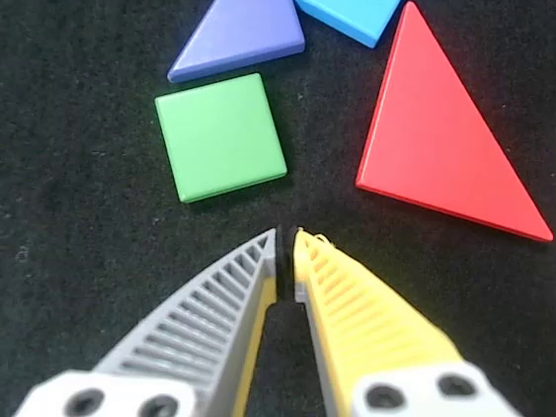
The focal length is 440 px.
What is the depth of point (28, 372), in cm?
15.4
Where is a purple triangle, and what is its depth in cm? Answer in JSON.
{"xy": [248, 22], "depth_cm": 16.4}
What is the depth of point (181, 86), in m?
0.172
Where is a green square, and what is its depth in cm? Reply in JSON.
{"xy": [221, 137], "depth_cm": 15.7}
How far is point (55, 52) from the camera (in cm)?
17.4
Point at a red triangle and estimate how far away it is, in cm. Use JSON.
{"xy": [435, 145], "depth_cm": 16.4}
